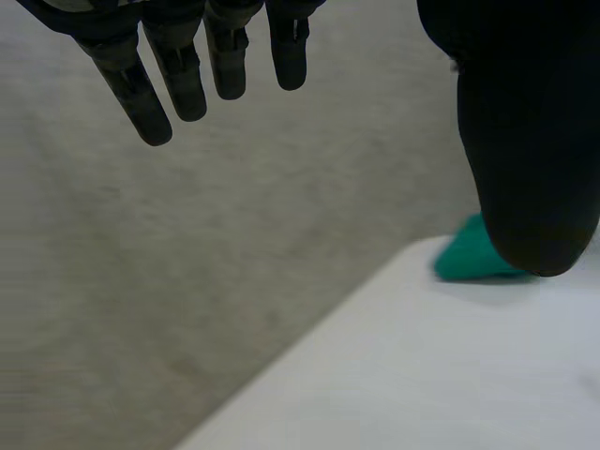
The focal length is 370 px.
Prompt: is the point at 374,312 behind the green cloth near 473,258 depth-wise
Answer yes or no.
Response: yes

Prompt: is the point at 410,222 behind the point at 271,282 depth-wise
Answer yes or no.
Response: yes

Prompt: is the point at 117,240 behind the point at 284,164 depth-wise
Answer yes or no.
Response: no

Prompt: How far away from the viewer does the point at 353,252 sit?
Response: Around 86.3 cm.

